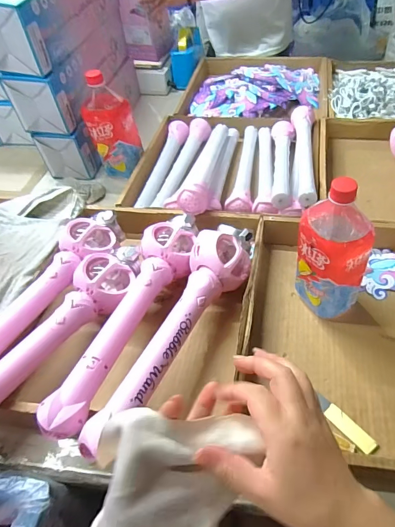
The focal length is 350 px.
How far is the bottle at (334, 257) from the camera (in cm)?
47.7
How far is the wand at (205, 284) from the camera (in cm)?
46.7
